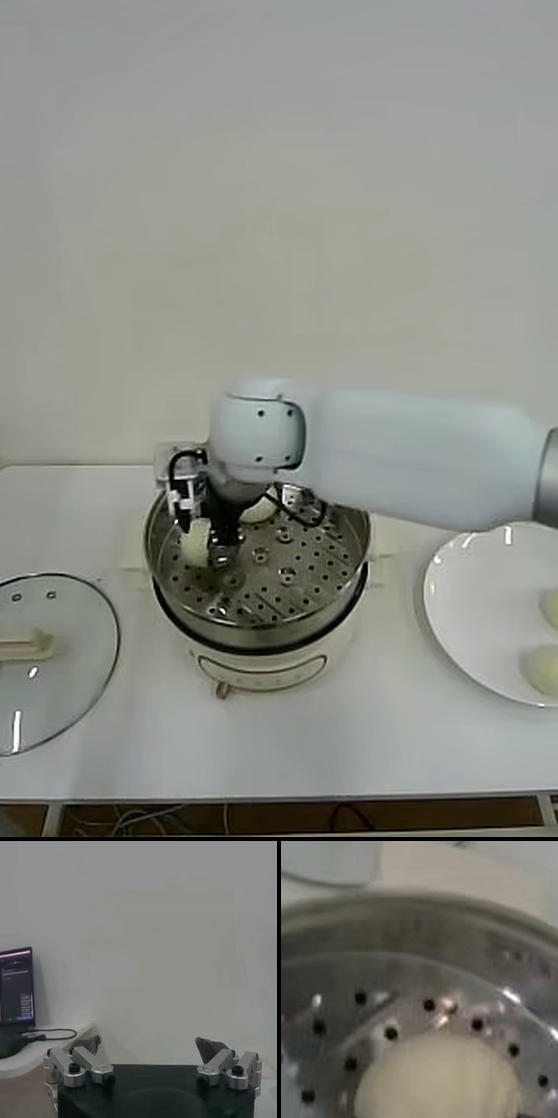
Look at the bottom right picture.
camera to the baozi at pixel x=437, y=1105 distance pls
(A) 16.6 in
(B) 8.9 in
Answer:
B
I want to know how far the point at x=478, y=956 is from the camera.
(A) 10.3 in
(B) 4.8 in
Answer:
A
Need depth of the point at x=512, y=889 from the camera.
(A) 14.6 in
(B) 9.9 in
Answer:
B
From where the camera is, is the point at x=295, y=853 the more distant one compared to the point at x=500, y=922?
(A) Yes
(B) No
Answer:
A
